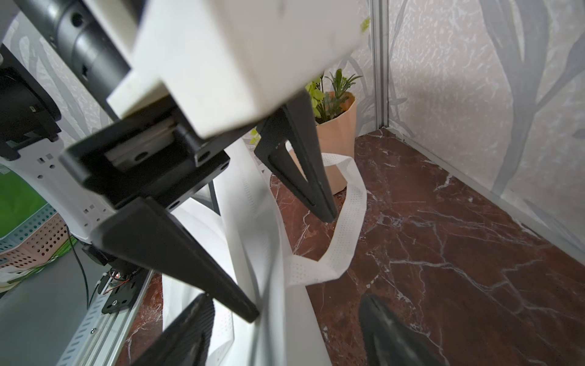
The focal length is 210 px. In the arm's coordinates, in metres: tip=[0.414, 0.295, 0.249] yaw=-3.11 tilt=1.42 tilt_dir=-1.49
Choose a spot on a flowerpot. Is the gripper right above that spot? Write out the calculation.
Flowerpot: at (336, 132)
Where the gripper would land: (287, 301)
Error right in the picture ~ 0.072 m
Error up in the picture ~ 0.327 m
Picture right, in the arm's axes = (cos(yaw), sin(yaw)) = (cos(-3.11), sin(-3.11)) = (-1.000, -0.032)
Picture up, in the arm's axes = (-sin(yaw), cos(yaw)) = (0.032, -1.000)
Move = error right * picture right + error up * picture up = 0.072 * (-1.000, -0.032) + 0.327 * (0.032, -1.000) = (-0.062, -0.329) m
Goal = tip + move = (0.414, 0.295) + (-0.062, -0.329) = (0.352, -0.034) m
Length of the move = sqrt((-0.062)**2 + (-0.329)**2) = 0.335 m
Lined up (within 0.02 m)? 0.335 >= 0.02, so no
